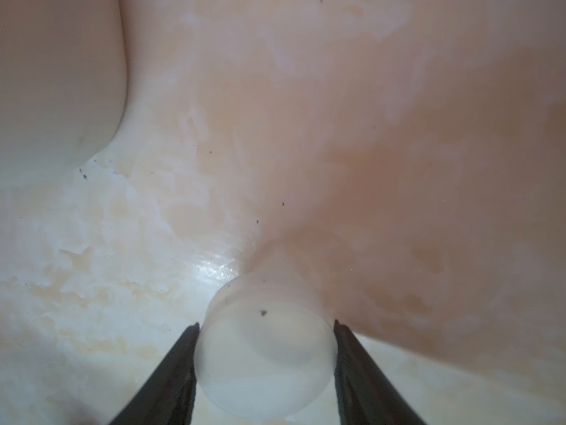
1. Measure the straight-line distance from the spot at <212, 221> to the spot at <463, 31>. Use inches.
4.3
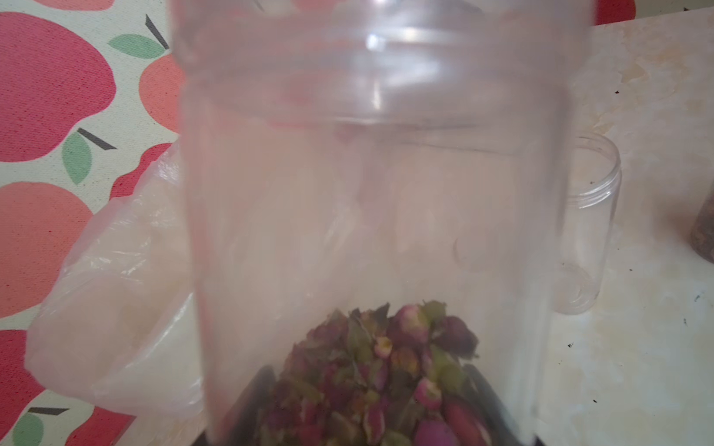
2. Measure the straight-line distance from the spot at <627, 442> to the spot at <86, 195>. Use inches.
27.0
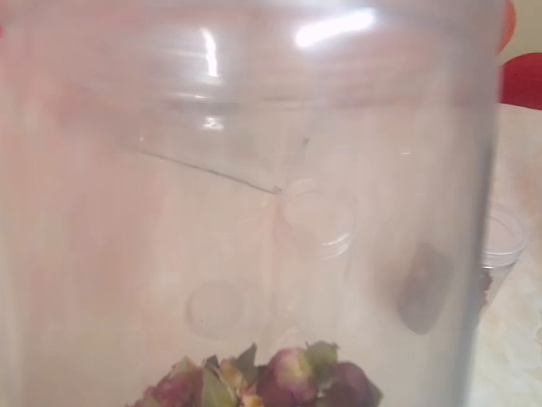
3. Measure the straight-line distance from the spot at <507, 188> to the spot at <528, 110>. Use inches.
6.9
